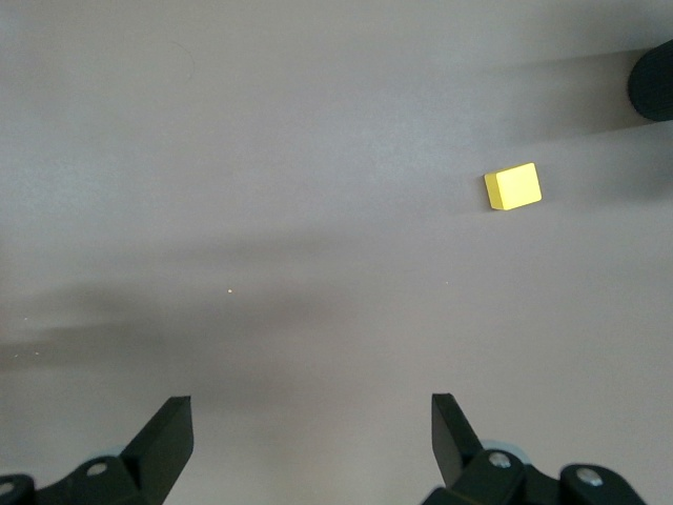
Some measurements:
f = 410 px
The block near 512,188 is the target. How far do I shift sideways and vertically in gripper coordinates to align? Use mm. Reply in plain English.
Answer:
The in-plane displacement from the gripper axis to the block near 512,188 amounts to 234 mm right and 101 mm up.
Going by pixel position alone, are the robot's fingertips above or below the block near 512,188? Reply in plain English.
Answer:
The robot's fingertips appear below the block near 512,188 in the picture.
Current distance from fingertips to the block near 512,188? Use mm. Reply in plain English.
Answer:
The distance from the fingertips to the block near 512,188 is 443 mm.
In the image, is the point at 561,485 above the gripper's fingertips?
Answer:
No.
